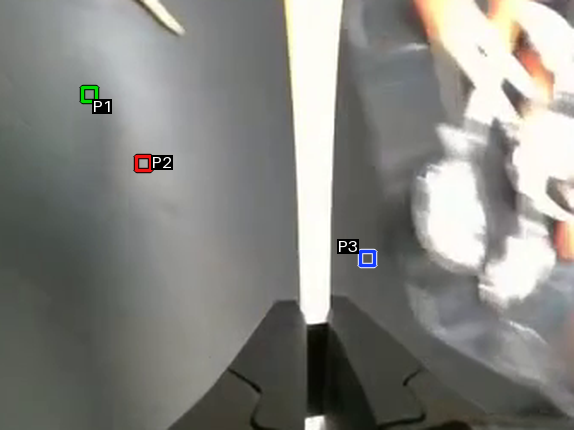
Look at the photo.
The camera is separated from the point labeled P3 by 0.325 m.
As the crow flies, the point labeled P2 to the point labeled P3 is 0.138 m.
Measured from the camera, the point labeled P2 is 0.273 m away.
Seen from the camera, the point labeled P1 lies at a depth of 0.262 m.
